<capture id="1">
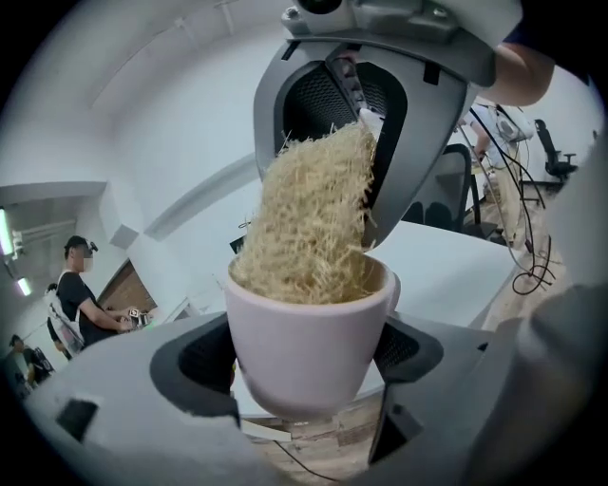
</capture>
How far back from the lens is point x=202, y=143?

around 81.8 cm

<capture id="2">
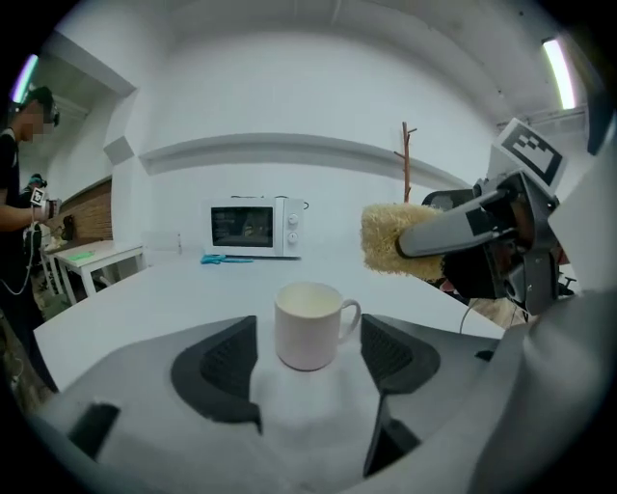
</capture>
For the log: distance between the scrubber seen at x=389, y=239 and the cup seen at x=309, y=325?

around 11.4 cm

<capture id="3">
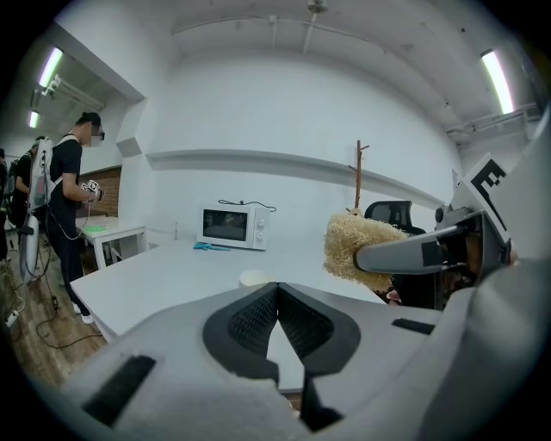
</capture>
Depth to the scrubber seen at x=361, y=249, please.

around 10.9 cm

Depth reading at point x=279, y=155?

around 104.2 cm

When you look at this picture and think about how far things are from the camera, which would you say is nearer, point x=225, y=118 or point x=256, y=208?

point x=256, y=208

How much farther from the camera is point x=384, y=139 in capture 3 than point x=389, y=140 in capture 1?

98.4 cm

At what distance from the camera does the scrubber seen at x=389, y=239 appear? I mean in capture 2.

around 12.1 cm

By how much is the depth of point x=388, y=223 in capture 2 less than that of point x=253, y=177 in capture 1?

92.4 cm

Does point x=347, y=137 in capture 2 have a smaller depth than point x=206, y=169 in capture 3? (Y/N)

Y

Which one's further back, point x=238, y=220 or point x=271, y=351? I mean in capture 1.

point x=238, y=220

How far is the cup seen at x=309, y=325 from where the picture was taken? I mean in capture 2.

around 13.8 cm

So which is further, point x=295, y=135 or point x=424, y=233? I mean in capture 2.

point x=295, y=135

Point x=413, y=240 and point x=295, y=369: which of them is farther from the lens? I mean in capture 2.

point x=295, y=369

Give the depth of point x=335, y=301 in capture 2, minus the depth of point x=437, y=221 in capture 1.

-39.3 cm

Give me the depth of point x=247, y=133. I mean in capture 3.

around 97.0 cm

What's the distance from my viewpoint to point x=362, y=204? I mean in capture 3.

around 120.0 cm

